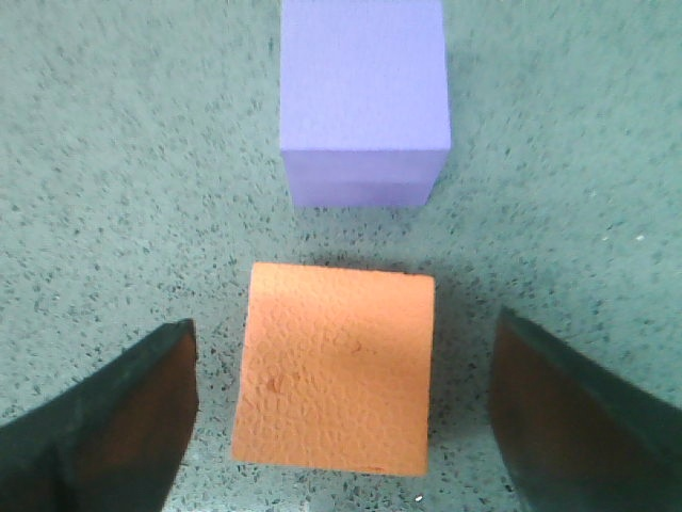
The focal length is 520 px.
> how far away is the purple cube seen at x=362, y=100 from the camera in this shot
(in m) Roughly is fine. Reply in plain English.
The depth of the purple cube seen at x=362, y=100 is 0.19m.
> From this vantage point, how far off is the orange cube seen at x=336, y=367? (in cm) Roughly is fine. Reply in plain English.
The orange cube seen at x=336, y=367 is at a depth of 16cm.
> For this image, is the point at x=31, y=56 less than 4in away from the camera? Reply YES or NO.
NO
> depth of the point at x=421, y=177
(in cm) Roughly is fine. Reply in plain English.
The camera sees the point at x=421, y=177 at a depth of 21cm.
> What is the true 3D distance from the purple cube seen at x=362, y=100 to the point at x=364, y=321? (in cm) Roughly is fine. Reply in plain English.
Straight-line distance, the purple cube seen at x=362, y=100 to the point at x=364, y=321: 8cm.
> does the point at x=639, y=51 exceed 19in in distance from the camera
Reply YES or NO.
NO
